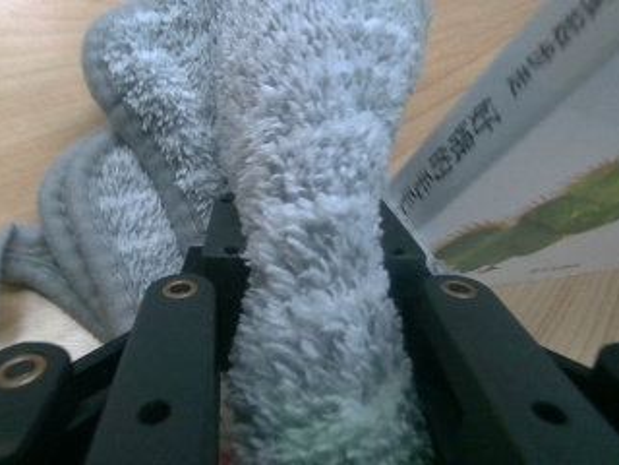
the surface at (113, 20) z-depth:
0.104 metres
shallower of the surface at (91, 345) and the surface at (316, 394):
the surface at (316, 394)
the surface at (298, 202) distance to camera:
0.079 metres
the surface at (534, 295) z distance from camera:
0.161 metres
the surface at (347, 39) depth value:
0.088 metres
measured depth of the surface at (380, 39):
0.090 metres
